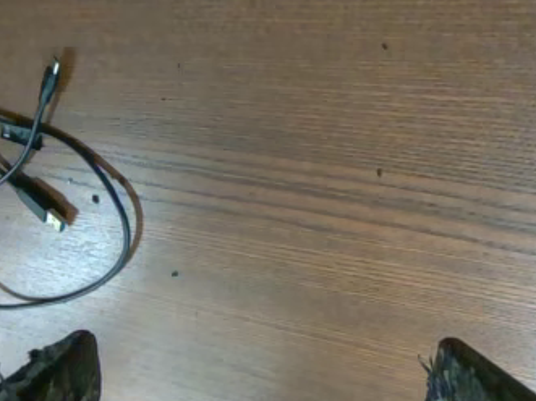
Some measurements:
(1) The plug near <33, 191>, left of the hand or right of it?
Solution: Left
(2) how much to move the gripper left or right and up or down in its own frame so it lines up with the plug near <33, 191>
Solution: Left: 6.2 inches, down: 3.4 inches
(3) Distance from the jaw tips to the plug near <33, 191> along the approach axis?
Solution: 9.2 inches
